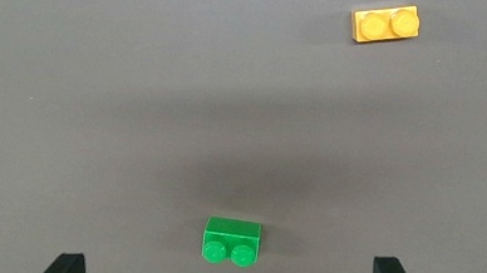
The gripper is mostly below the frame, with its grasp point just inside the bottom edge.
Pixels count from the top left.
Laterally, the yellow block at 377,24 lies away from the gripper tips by 12.4 centimetres right.
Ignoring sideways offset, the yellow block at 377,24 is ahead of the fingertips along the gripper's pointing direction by 33.0 centimetres.
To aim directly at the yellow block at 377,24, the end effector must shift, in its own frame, up.
